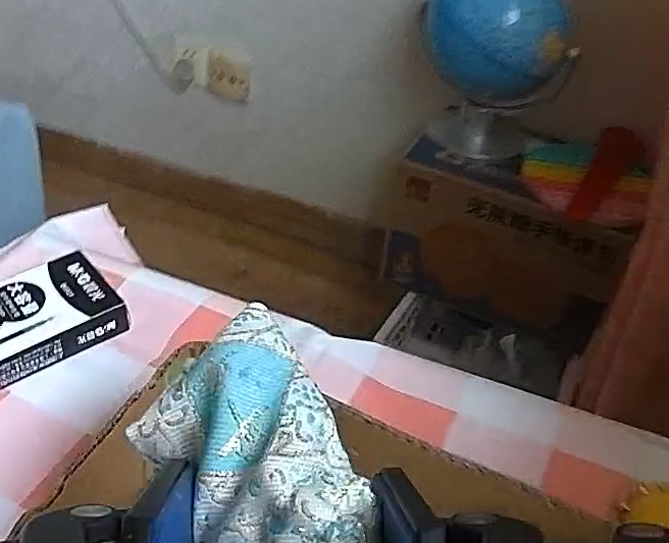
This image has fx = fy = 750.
**Question:** depth of the point at (x=480, y=104)
Round it.
**Answer:** Approximately 1.00 m

**Question:** Estimate the camera's range to the point at (x=404, y=10). Round it.
**Answer:** Approximately 1.13 m

**Question:** What depth does the camera see the point at (x=613, y=160) at? Round it.
**Answer:** Approximately 1.02 m

**Question:** Let me know the depth of the point at (x=530, y=329). Round it.
**Answer:** Approximately 1.04 m

**Question:** The point at (x=297, y=178) — depth? Round it.
**Answer:** Approximately 1.39 m

